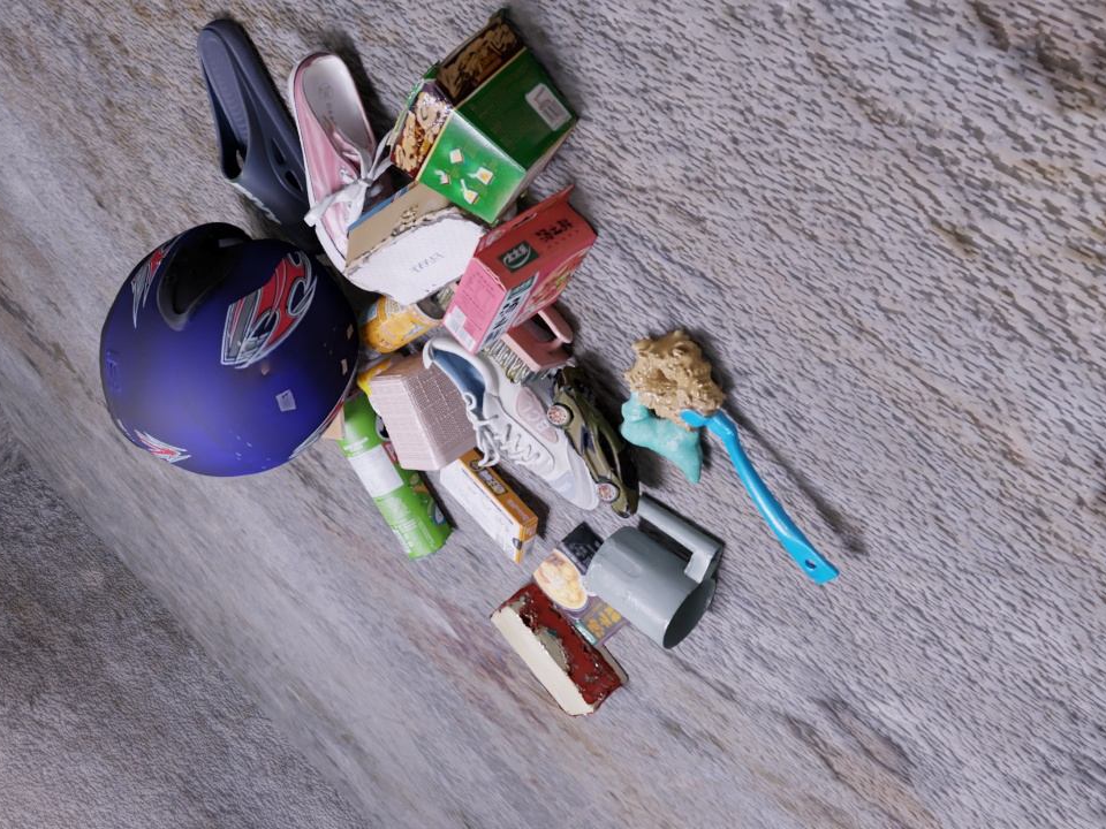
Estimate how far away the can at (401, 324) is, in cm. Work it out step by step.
Edges: (359, 326), (445, 313)
Real size across the view ~ 9.2 cm
Size in pixels = sqrt((445 - 359)**2 + (326 - 313)**2) = 87 px
Focal length ~ 1060 px
Distance from the camera = focal length * real size / size in pixels = 1060 * 9.2 / 87 = 112.1 cm
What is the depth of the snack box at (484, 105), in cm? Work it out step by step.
Edges: (517, 31), (396, 167)
Real size across the view ~ 14.4 cm
Size in pixels = sqrt((517 - 396)**2 + (167 - 31)**2) = 182 px
Distance from the camera = focal length * real size / size in pixels = 1060 * 14.4 / 182 = 83.9 cm
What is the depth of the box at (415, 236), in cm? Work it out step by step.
Edges: (432, 189), (365, 290)
Real size across the view ~ 11.0 cm
Size in pixels = sqrt((432 - 365)**2 + (290 - 189)**2) = 121 px
Distance from the camera = focal length * real size / size in pixels = 1060 * 11.0 / 121 = 96.4 cm
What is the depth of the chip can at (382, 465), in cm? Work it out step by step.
Edges: (344, 404), (436, 551)
Real size across the view ~ 22.5 cm
Size in pixels = sqrt((436 - 344)**2 + (551 - 404)**2) = 173 px
Distance from the camera = focal length * real size / size in pixels = 1060 * 22.5 / 173 = 137.9 cm
